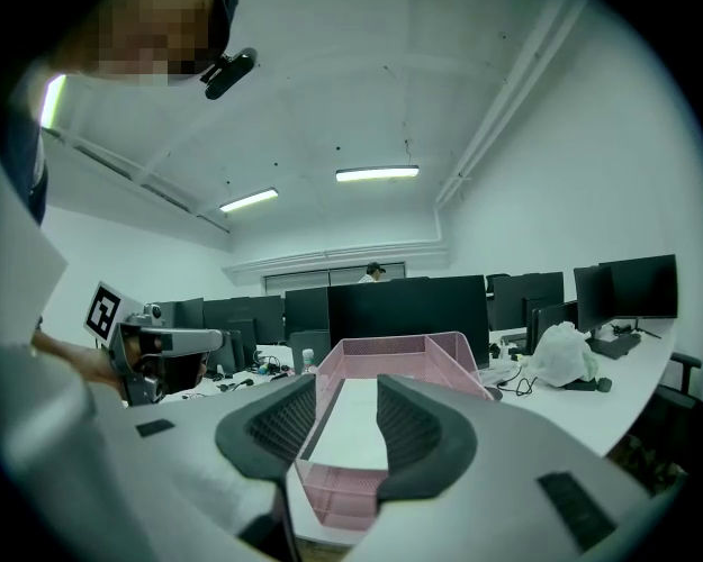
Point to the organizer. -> (474, 366)
